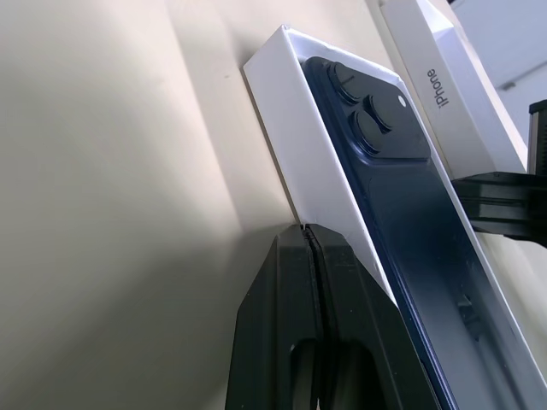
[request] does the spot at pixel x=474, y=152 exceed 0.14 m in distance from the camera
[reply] yep
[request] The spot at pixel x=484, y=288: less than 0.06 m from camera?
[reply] nope
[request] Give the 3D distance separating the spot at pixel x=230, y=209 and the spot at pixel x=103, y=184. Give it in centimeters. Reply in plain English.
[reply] The distance separating the spot at pixel x=230, y=209 and the spot at pixel x=103, y=184 is roughly 3.4 cm.
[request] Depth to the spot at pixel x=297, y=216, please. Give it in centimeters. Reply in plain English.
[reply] In this image, the depth of the spot at pixel x=297, y=216 is roughly 11.3 cm.
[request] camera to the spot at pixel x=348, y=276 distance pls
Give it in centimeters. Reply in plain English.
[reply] Relative to the camera, the spot at pixel x=348, y=276 sits at a depth of 6.8 cm.
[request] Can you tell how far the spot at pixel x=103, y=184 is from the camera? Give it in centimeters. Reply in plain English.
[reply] The spot at pixel x=103, y=184 sits 7.9 cm from the camera.
